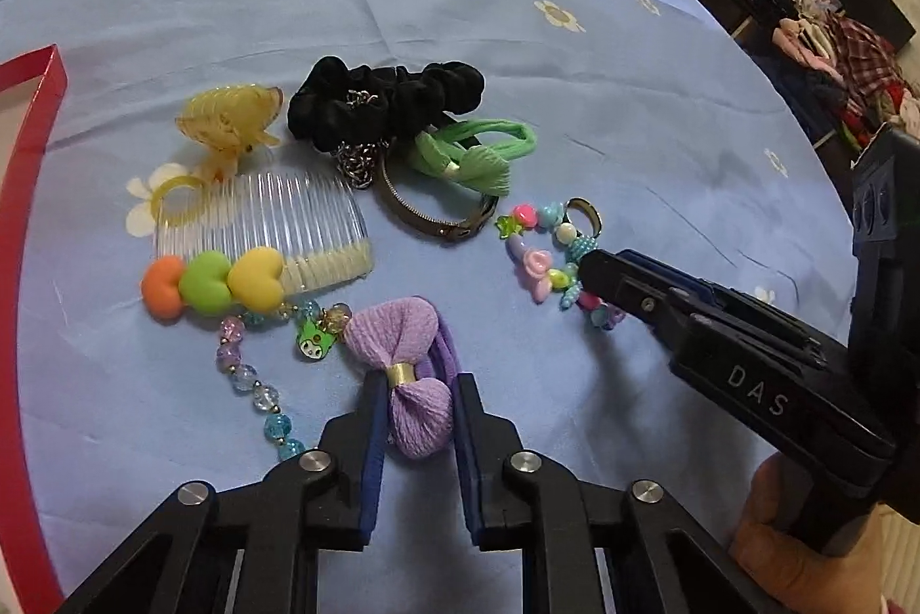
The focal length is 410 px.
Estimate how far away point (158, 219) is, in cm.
13.1
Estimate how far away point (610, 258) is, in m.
0.15
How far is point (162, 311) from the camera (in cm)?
11.3
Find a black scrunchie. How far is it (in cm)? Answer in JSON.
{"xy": [405, 103], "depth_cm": 14.3}
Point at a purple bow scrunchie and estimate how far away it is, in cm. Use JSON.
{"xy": [398, 331], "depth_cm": 12.9}
